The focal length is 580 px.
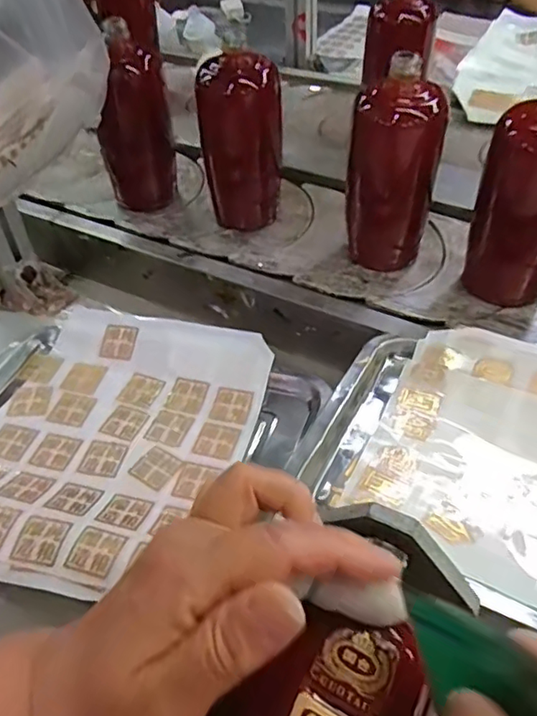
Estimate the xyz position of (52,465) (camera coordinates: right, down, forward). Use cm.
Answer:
(-16.7, 8.4, 44.5)

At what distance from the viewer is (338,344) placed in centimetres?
52.3

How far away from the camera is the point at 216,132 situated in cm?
57.3

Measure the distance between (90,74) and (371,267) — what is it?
0.307 metres

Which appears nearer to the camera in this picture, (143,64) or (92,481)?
(92,481)

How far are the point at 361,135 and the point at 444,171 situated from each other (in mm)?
386

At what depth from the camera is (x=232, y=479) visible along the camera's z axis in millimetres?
238

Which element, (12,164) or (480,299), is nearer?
(12,164)

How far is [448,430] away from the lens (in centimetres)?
40.1

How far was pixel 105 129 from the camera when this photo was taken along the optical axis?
0.606 m

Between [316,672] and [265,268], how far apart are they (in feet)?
1.405

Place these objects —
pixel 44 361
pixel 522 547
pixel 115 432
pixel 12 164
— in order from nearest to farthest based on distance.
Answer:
pixel 522 547 < pixel 12 164 < pixel 115 432 < pixel 44 361

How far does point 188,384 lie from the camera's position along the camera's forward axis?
0.497m

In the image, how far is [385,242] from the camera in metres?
0.567

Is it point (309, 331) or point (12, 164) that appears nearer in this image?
point (12, 164)

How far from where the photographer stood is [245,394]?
489 mm

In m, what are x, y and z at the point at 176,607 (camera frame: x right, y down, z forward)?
(-0.031, 0.083, 0.191)

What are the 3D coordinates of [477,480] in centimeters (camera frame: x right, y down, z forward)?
(13.4, 7.8, 36.8)

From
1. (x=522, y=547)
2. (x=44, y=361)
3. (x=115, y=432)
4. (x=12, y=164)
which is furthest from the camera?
(x=44, y=361)

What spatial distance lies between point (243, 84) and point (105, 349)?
0.914 ft

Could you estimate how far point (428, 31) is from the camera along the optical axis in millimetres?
686

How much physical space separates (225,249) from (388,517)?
1.318 ft

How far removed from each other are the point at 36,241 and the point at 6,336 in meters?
0.136
